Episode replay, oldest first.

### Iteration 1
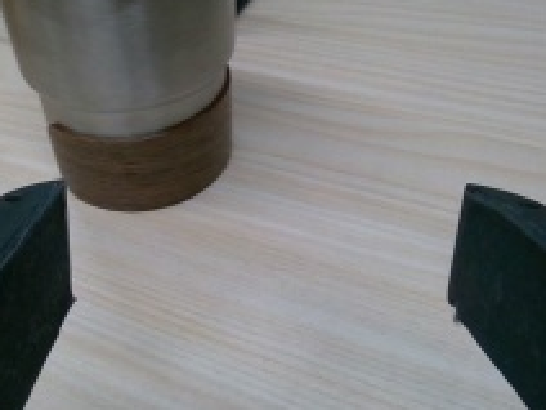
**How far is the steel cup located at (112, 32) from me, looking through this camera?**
0.141 m

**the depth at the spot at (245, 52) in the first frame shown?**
0.264 m


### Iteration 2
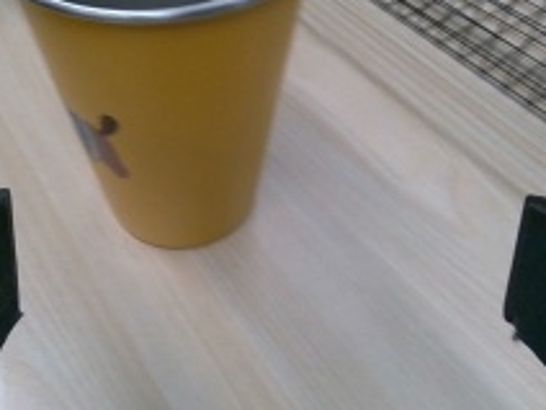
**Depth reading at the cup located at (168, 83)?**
0.129 m

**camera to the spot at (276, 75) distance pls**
0.155 m

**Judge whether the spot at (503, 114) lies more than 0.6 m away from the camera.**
Nope

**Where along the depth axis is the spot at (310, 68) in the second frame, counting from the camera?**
0.273 m


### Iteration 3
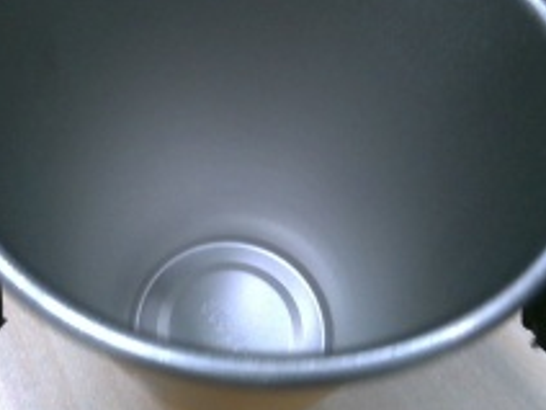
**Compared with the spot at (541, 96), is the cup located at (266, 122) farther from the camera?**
Yep

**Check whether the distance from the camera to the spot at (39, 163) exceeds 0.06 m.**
Yep

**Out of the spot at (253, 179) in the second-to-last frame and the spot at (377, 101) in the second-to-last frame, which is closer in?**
The spot at (253, 179) in the second-to-last frame

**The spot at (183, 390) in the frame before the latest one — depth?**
0.179 m

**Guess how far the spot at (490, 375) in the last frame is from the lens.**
0.172 m

